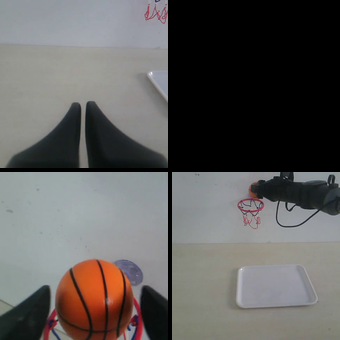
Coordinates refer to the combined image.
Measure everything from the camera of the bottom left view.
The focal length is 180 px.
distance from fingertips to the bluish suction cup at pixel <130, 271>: 4.2in
